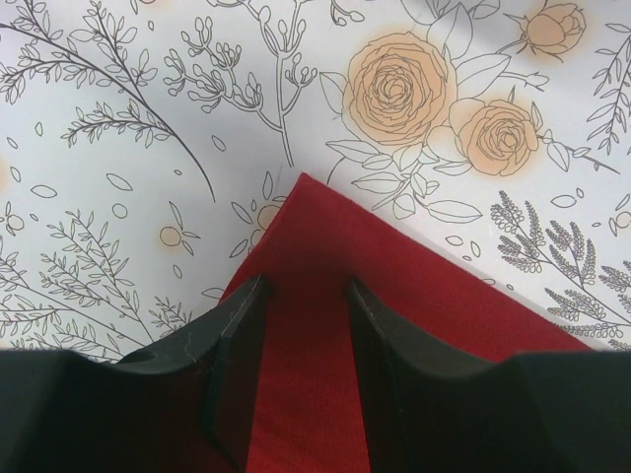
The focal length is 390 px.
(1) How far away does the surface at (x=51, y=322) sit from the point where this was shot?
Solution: ~0.16m.
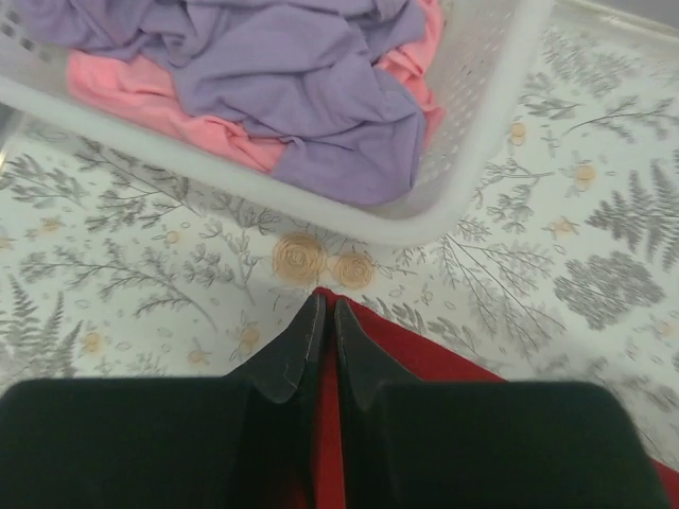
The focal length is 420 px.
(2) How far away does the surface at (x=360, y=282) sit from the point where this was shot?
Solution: ~0.30m.
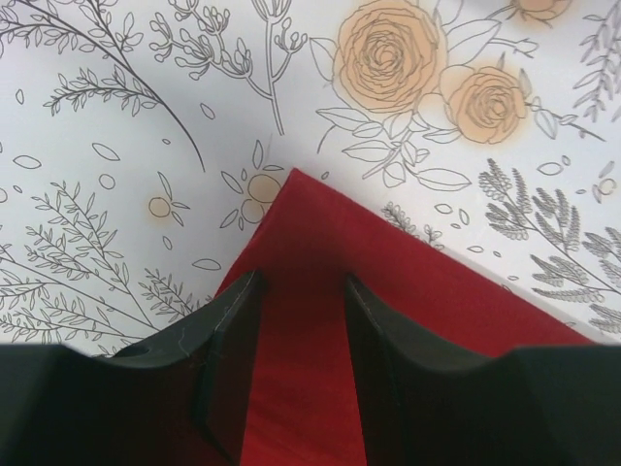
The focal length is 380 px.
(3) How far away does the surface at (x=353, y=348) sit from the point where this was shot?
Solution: ~0.11m.
